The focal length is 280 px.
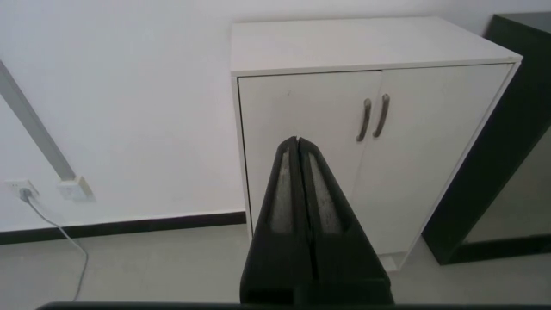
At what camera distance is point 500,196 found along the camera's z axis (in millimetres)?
869

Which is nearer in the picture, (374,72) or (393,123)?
(374,72)

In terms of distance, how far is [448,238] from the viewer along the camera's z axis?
3.538ft

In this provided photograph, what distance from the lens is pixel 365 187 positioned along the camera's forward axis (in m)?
0.76

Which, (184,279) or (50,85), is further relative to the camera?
(184,279)

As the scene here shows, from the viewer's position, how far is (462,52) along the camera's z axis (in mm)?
567

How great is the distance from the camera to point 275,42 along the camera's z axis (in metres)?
0.61

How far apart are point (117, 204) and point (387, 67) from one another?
44.03 inches

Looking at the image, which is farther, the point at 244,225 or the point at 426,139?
the point at 244,225

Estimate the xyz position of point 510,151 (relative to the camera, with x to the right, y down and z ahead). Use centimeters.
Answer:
(67.4, -2.2, 78.9)

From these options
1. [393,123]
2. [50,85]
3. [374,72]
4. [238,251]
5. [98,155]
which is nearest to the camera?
[374,72]

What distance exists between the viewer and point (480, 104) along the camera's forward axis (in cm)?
62.5

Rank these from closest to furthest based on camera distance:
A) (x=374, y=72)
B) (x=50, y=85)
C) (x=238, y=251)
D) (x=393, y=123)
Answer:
(x=374, y=72)
(x=393, y=123)
(x=50, y=85)
(x=238, y=251)

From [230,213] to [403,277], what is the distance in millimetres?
770

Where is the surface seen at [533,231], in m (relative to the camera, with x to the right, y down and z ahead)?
(0.986, 0.271, 1.057)

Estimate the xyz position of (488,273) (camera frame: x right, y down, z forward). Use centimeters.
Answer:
(88.3, 46.7, 114.4)

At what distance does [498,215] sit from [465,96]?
58.7 cm

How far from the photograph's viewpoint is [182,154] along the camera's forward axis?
3.329ft

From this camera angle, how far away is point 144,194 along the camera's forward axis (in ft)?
3.69

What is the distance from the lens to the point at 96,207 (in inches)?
45.14

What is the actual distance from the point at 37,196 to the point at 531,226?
1871 mm

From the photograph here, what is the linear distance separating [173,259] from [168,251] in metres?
0.05

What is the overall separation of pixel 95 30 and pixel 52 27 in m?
0.10
